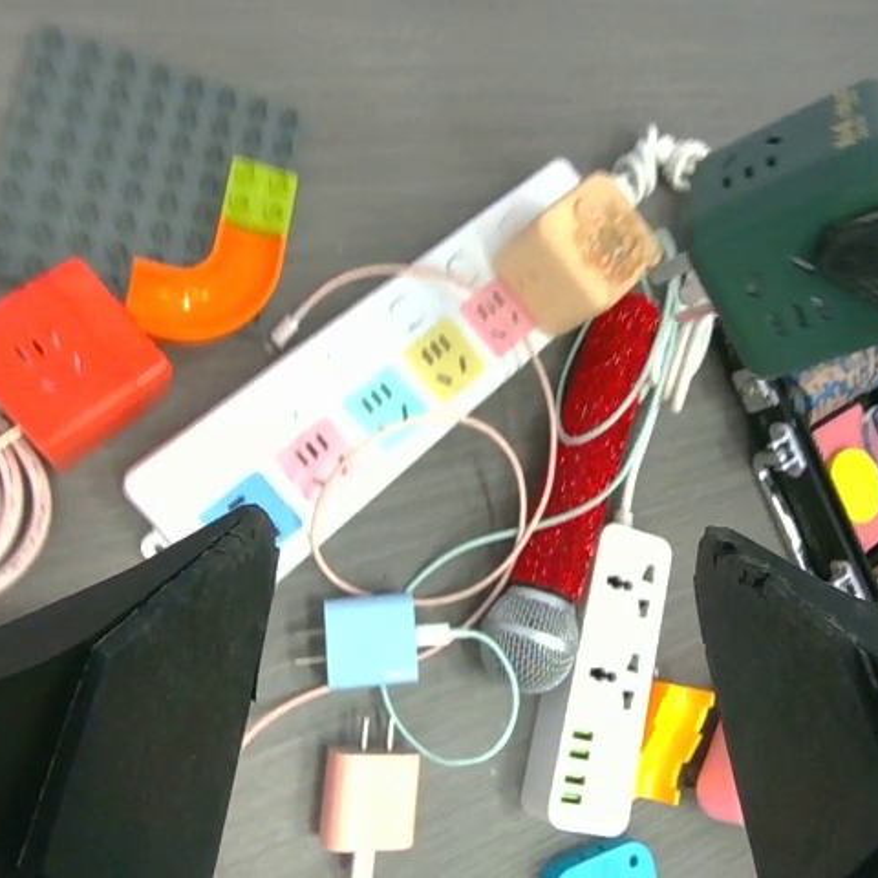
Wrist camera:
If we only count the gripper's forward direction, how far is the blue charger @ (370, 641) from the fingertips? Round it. Close to 3 in.
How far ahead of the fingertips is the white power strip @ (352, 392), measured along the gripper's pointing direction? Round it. Roughly 7 in ahead of the tips.
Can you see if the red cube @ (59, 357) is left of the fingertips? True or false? True
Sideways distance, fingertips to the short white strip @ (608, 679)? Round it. My estimate is 2 in to the right.
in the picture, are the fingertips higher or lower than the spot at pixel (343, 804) In the picture, the fingertips appear higher than the spot at pixel (343, 804).
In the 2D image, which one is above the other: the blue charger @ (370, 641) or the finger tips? In the 2D image, the finger tips are above the blue charger @ (370, 641).
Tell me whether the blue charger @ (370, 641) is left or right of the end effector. The blue charger @ (370, 641)? left.
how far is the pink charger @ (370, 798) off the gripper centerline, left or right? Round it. 2 in to the left, more or less.
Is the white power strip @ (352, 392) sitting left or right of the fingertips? Left for the white power strip @ (352, 392).
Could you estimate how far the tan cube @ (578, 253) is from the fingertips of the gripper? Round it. Distance is 10 in.
